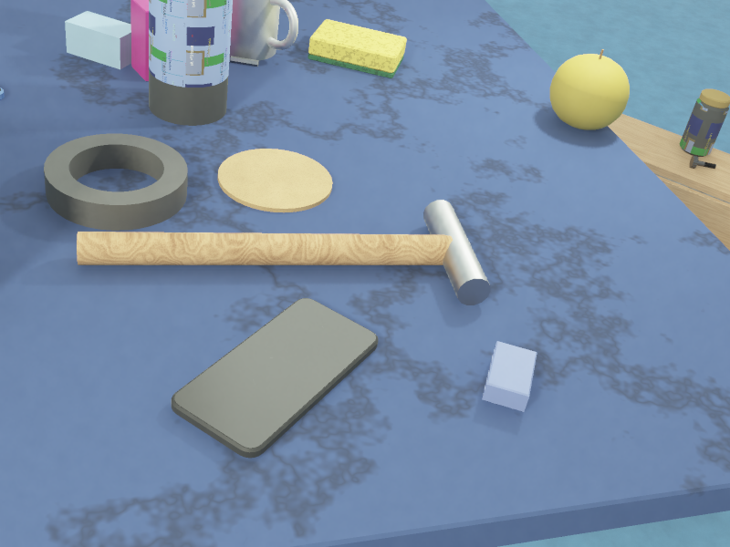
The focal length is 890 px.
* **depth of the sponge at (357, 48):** 100cm
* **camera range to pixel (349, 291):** 69cm
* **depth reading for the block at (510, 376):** 61cm
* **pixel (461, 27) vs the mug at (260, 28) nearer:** The mug at (260, 28)
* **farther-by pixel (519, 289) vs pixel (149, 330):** 10cm
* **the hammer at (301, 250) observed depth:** 69cm
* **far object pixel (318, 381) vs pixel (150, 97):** Pixel (150, 97)
